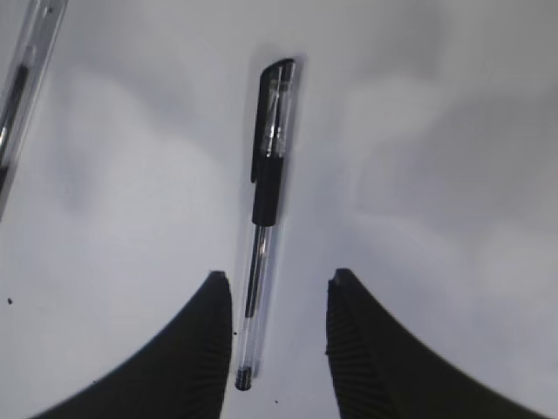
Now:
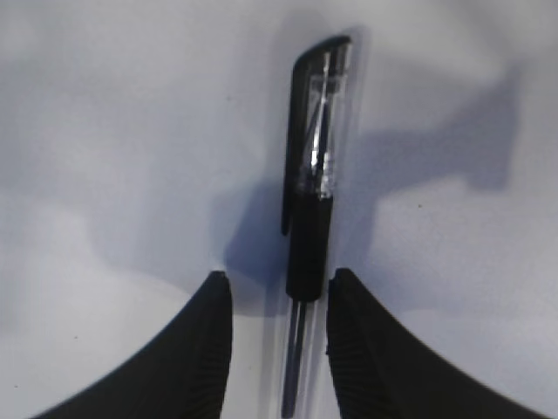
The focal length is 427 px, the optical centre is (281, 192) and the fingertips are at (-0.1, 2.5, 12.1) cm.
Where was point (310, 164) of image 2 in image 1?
[269, 134]
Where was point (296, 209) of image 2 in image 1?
[259, 165]
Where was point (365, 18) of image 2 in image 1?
[306, 50]
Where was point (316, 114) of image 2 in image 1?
[274, 104]
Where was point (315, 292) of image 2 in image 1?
[271, 220]
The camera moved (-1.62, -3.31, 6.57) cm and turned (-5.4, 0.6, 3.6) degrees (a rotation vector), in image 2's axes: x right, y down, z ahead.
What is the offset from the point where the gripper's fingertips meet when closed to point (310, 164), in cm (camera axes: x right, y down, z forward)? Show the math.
Match in image 1: (269, 134)
Lens distortion: small
With the camera's turn undone = (269, 134) rotated by (5.4, -0.6, -3.6) degrees = (259, 93)
Parallax in y = 93 − 164 = -71 px
Pixels from centre = 93 − 192 = -99 px
Depth = (focal length × move down − pixels from centre × move ahead) ÷ parallax = (427 × (-3.31) − (-99) × 6.57) ÷ (-71) = (-1413.37 − (-650.43)) ÷ (-71) = -762.94 ÷ (-71) = 10.7 cm
Right of the camera = (x − centre x) × depth ÷ focal length = (310 − 281) × 10.7 ÷ 427 = 0.7 cm
Down from the camera = (y − centre y) × depth ÷ focal length = (164 − 192) × 10.7 ÷ 427 = -0.7 cm
Offset = (right, down, depth) − fingertips = (0.7, -0.7, 10.7) − (-0.1, 2.5, 12.1) = (0.8, -3.2, -1.4) cm
Is that point where the fingertips would close? no
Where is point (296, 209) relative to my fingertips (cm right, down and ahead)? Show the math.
Match in image 1: (259, 165)
Lens distortion: small
With the camera's turn undone = (259, 165) rotated by (5.4, -0.6, -3.6) degrees = (251, 126)
Parallax in y = 126 − 209 = -83 px
Pixels from centre = 126 − 192 = -66 px
Depth = (focal length × move down − pixels from centre × move ahead) ÷ parallax = (427 × (-3.31) − (-66) × 6.57) ÷ (-83) = (-1413.37 − (-433.62)) ÷ (-83) = -979.75 ÷ (-83) = 11.8 cm
Right of the camera = (x − centre x) × depth ÷ focal length = (296 − 281) × 11.8 ÷ 427 = 0.4 cm
Down from the camera = (y − centre y) × depth ÷ focal length = (209 − 192) × 11.8 ÷ 427 = 0.5 cm
Offset = (right, down, depth) − fingertips = (0.4, 0.5, 11.8) − (-0.1, 2.5, 12.1) = (0.5, -2.0, -0.3) cm
Is that point where the fingertips would close? no
